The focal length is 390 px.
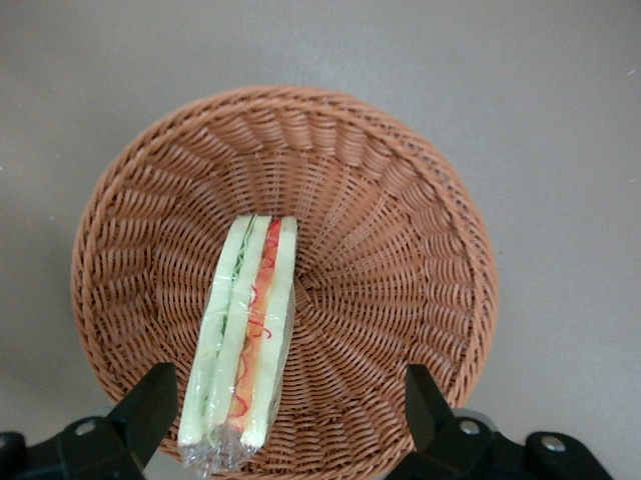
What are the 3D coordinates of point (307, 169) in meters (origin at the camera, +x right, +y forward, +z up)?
(-0.011, 0.290, 0.056)

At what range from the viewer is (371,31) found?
28.0 centimetres

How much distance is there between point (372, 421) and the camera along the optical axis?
30.6 centimetres

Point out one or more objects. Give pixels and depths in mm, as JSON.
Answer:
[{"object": "sandwich", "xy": [243, 335], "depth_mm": 231}]

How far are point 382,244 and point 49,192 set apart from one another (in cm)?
26.6

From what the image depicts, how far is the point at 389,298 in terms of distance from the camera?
30.3cm

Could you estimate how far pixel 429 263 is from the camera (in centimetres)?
29.7

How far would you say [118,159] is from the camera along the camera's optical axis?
251 mm

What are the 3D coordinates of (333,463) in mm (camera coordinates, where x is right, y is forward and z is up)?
(7, 296, -167)

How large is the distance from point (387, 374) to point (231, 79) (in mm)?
260

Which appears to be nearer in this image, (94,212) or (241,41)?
(94,212)

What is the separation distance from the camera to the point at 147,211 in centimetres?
28.3

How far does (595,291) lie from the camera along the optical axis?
0.314 meters

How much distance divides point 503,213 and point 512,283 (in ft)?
0.191

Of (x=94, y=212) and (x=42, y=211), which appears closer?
(x=94, y=212)

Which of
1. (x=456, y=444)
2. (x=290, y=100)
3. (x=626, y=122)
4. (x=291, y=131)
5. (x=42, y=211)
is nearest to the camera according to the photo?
(x=456, y=444)

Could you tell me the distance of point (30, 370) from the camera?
1.111 feet

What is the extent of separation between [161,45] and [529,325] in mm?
362
